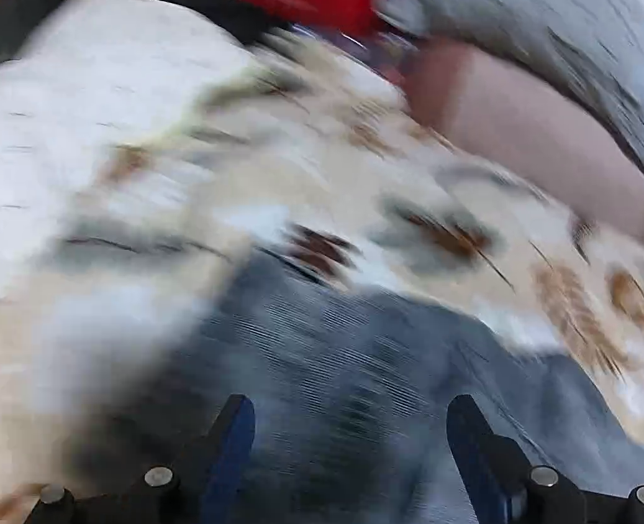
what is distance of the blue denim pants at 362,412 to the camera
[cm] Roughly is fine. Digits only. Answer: 17
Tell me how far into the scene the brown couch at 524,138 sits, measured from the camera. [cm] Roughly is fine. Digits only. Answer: 55
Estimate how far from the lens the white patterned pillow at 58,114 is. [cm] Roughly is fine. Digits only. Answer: 28
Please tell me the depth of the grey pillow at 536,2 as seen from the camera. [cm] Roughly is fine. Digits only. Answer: 43
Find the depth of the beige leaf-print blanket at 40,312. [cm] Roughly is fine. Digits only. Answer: 19
